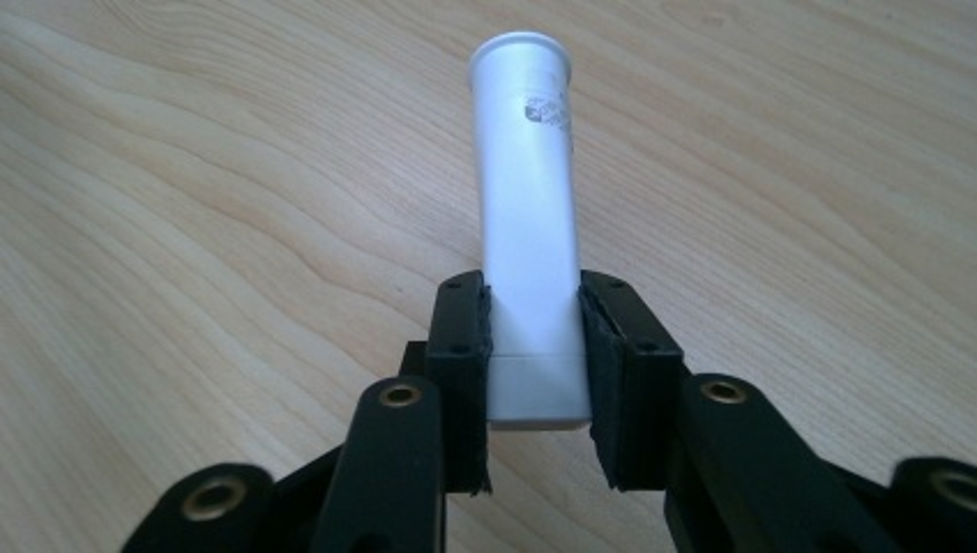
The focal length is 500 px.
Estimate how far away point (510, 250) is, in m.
0.09
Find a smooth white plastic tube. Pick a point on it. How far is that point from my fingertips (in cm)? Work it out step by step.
Where the fingertips would meet: pixel (527, 305), depth ≈ 11.2 cm
Smooth white plastic tube: pixel (519, 63), depth ≈ 9.0 cm
Forward = object depth - fingertip depth = 9.0 - 11.2 = -2.2 cm
Right of the fingertips ≈ -0.3 cm
Down from the fingertips ≈ -4.5 cm
Distance = sqrt(forward^2 + right^2 + down^2) = sqrt((-2.2)^2 + (-0.3)^2 + (-4.5)^2) = 5.0 cm
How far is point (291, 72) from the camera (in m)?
0.20
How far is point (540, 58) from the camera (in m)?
0.09
